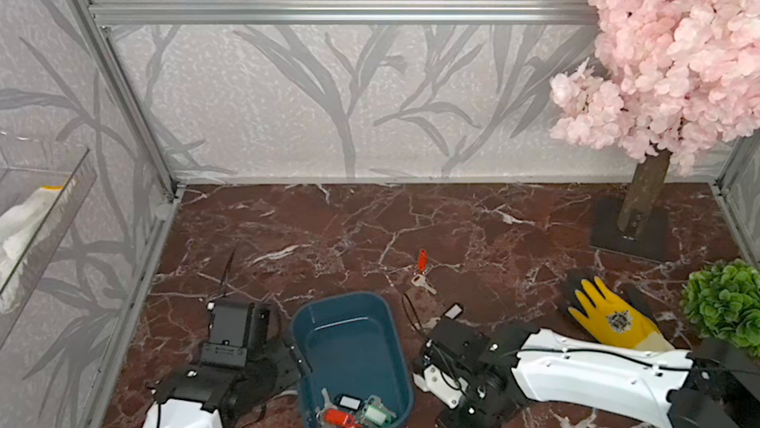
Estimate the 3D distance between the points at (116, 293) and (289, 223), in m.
0.34
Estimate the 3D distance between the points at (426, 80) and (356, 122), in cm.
17.0
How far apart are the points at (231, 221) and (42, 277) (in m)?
0.49
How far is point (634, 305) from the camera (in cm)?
100.4
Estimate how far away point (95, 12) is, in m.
0.95
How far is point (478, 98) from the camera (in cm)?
112.3
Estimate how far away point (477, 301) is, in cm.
104.6
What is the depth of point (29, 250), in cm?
66.5
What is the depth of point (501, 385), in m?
0.64
